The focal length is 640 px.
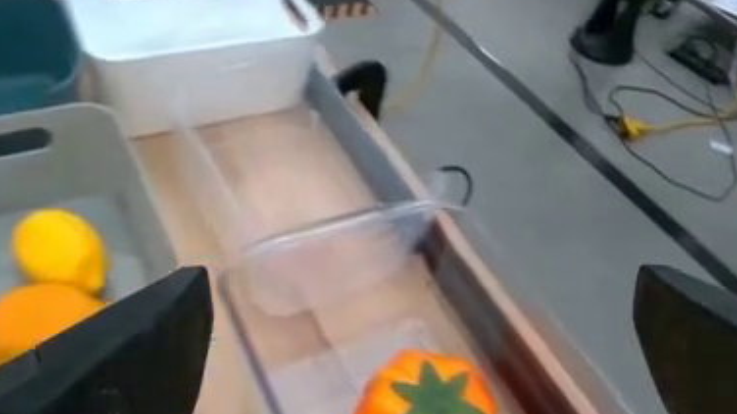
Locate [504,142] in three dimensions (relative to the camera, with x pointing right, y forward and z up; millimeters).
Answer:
(446, 2103, 213)

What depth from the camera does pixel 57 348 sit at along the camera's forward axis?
74mm

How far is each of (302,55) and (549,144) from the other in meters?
1.715

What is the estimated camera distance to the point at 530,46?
2.615m

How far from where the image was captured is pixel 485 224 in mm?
1797

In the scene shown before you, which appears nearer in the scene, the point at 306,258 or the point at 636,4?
the point at 306,258

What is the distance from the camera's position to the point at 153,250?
401 millimetres

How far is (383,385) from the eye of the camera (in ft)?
1.121

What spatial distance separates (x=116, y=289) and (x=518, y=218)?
1.536 meters

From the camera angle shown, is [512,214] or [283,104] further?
[512,214]

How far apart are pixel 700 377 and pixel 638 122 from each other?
2.387 metres

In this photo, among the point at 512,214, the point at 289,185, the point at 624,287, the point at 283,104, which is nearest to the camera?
the point at 289,185

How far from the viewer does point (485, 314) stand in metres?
0.434

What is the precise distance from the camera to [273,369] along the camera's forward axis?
40.1 cm

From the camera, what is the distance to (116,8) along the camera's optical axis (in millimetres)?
570

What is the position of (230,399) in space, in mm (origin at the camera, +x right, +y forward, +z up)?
(-82, 383, -114)

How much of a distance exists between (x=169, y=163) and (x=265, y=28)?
0.192 metres

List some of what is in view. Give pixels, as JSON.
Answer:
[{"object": "clear tub", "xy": [316, 401]}]
